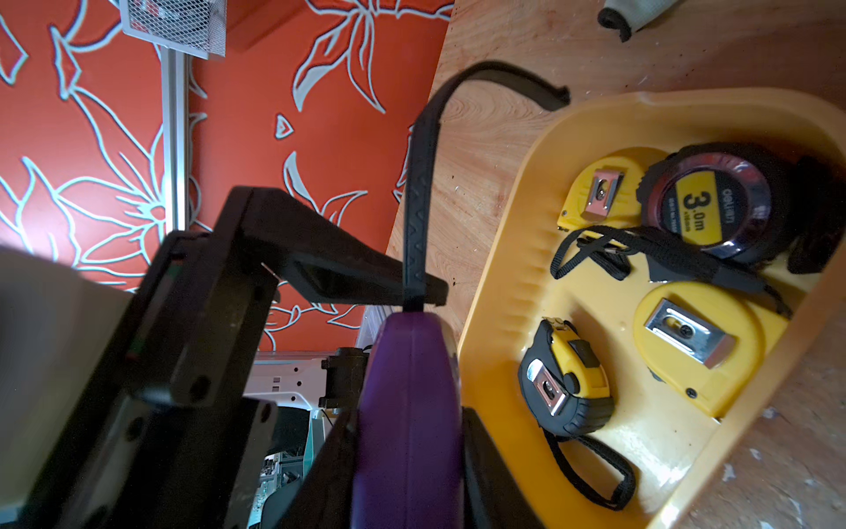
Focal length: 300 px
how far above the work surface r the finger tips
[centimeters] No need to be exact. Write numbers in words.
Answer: Eighteen centimetres.
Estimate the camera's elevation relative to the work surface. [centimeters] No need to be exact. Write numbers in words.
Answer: Twenty-two centimetres.
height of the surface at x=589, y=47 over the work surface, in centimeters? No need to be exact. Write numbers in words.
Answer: Zero centimetres.
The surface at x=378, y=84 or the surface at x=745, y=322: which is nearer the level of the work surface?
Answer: The surface at x=745, y=322.
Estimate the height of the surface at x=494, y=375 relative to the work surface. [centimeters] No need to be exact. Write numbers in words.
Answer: Three centimetres.
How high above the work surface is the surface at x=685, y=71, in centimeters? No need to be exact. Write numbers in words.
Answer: Zero centimetres.
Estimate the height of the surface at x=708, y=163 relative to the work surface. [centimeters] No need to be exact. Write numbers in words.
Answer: Four centimetres.
